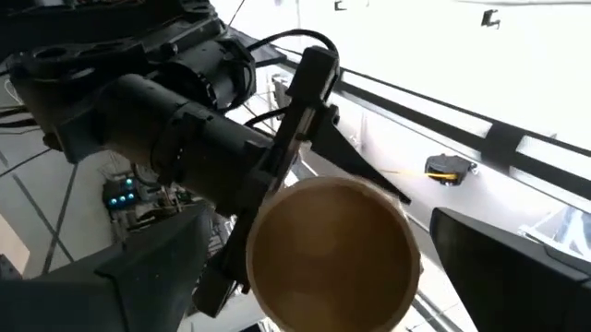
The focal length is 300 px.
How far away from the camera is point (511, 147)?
0.72m

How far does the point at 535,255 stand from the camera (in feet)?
0.22

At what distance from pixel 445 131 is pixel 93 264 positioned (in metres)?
0.94

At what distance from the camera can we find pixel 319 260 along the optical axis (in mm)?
106

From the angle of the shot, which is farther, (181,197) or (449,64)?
(181,197)

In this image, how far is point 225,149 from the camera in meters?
0.18

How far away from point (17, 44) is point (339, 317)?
444 millimetres

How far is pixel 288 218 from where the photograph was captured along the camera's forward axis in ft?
0.34

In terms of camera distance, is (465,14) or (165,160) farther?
(465,14)

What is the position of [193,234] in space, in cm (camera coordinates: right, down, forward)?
(-3.1, 2.1, 9.3)

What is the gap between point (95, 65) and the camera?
208mm

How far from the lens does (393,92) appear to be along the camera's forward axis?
1.03 m

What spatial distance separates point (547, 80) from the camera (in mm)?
1599

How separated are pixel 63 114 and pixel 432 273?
3.50m

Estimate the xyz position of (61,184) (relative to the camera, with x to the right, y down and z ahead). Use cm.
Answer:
(-245.6, 17.9, 313.0)

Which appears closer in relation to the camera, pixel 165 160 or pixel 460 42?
pixel 165 160

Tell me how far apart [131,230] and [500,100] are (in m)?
4.97
